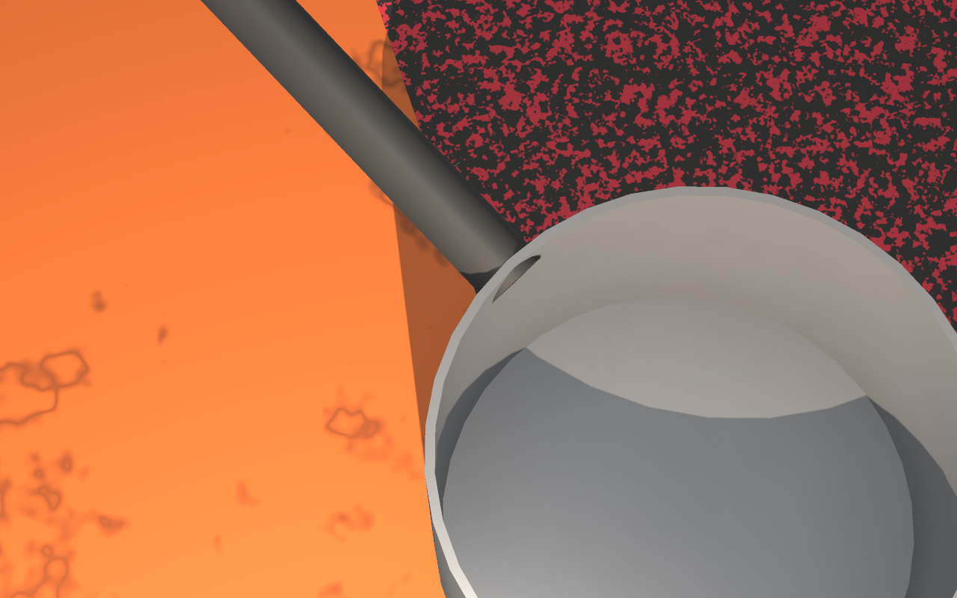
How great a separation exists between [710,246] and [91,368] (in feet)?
0.71

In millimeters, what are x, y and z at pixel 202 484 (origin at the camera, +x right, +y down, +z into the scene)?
(-94, 63, 743)

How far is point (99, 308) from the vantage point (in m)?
0.76

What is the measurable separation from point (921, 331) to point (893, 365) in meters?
0.04

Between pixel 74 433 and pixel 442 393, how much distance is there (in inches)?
6.12

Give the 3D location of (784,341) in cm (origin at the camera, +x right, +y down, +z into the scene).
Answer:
(10.6, 1.5, 75.8)

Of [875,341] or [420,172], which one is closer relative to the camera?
[420,172]

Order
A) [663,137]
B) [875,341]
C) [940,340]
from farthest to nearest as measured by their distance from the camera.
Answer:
[663,137], [875,341], [940,340]

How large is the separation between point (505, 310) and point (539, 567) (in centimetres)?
9.3

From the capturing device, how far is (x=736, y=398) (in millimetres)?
751

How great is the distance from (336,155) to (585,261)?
0.387 feet

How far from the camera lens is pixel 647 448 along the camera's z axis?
74.5 centimetres

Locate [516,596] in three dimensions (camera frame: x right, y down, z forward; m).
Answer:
(0.013, 0.099, 0.728)

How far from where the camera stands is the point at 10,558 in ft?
2.41

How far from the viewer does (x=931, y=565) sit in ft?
2.30

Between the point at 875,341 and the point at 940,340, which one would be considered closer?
the point at 940,340

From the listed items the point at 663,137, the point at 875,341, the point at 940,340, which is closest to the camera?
the point at 940,340

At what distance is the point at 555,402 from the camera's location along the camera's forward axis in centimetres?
75.0

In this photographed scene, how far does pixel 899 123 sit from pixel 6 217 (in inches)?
12.61

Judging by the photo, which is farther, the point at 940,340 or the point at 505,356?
the point at 505,356

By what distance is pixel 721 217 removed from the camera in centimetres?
69.3

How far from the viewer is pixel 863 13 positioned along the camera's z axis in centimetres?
80.3

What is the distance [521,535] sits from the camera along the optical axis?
2.410 feet
